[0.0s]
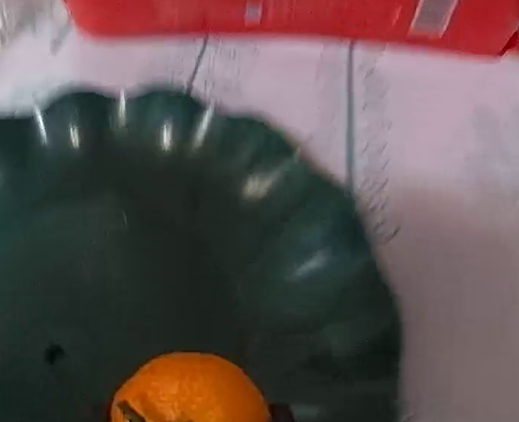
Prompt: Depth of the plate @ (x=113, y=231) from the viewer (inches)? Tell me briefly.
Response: Roughly 7.1 inches.

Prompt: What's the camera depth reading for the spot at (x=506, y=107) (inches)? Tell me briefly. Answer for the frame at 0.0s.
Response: 9.3 inches, roughly.

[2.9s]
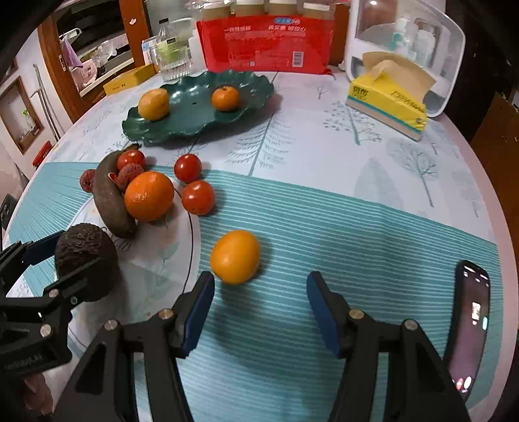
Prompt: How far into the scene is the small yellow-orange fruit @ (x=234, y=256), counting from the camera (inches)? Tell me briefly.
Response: The small yellow-orange fruit @ (x=234, y=256) sits about 4.6 inches away.

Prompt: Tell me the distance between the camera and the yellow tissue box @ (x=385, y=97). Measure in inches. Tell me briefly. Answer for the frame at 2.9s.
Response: The yellow tissue box @ (x=385, y=97) sits about 8.1 inches away.

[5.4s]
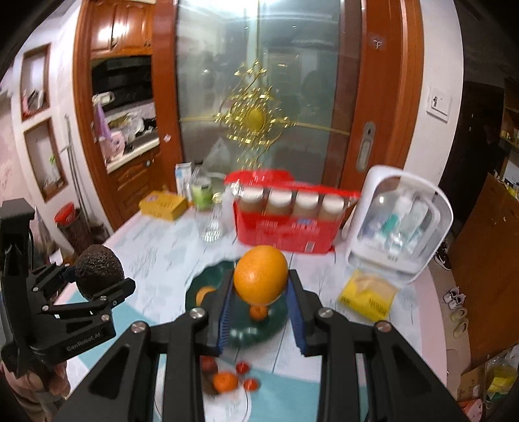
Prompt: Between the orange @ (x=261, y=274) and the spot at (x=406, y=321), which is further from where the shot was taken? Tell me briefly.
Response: It would be the spot at (x=406, y=321).

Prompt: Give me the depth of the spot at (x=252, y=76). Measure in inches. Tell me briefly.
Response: 18.9 inches from the camera.

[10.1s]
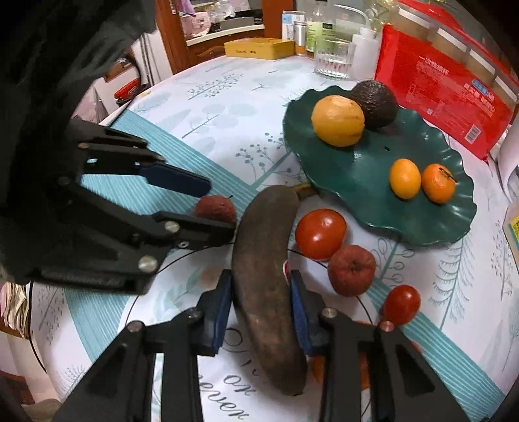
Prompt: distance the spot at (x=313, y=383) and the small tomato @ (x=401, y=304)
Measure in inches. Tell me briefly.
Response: Approximately 2.9 inches.

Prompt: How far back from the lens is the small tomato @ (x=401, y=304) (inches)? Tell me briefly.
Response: About 3.6 inches.

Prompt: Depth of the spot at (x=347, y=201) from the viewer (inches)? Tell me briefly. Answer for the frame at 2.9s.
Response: The camera is 6.6 inches from the spot at (x=347, y=201).

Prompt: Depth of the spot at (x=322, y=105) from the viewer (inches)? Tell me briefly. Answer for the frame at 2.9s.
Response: Estimated at 10.1 inches.

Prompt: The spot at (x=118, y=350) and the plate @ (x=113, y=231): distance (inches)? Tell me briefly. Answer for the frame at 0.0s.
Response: Close to 2.0 inches.

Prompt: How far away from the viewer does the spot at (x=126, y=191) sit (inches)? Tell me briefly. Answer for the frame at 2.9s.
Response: I'd estimate 5.6 inches.

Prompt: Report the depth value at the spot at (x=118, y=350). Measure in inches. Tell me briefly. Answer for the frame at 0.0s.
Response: Looks like 6.2 inches.

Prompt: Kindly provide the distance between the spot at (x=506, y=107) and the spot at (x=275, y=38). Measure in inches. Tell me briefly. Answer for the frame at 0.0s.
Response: roughly 5.5 inches

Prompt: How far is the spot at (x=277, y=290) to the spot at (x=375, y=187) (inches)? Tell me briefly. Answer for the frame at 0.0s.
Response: They're about 2.8 inches apart.

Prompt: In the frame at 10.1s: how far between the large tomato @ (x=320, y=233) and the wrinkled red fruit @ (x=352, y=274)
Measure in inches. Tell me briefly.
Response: It's about 1.2 inches.

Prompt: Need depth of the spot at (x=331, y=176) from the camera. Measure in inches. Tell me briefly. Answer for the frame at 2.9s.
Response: 7.2 inches from the camera.

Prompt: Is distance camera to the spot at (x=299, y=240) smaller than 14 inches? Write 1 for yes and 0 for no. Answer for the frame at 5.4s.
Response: 0

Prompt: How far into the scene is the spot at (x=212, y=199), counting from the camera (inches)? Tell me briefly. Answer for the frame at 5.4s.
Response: 26.5 inches from the camera.

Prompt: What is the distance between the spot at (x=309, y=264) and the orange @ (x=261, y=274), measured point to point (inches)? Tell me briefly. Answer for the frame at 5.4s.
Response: ~18.4 inches

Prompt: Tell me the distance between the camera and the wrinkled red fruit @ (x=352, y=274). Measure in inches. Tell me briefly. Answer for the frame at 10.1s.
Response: 4.0 inches from the camera.

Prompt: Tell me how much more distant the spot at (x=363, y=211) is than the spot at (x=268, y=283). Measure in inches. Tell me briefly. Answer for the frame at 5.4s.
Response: About 12.6 inches further away.

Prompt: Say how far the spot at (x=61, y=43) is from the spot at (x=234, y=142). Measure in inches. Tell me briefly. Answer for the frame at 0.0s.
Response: 6.3 inches or so.

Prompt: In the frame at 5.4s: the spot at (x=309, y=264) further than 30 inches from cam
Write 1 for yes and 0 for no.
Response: 0

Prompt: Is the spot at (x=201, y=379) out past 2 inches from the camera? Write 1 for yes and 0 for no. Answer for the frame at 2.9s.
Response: 1

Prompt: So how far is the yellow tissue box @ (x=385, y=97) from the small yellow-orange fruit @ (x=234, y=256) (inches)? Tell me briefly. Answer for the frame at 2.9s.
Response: I get 11.8 inches.

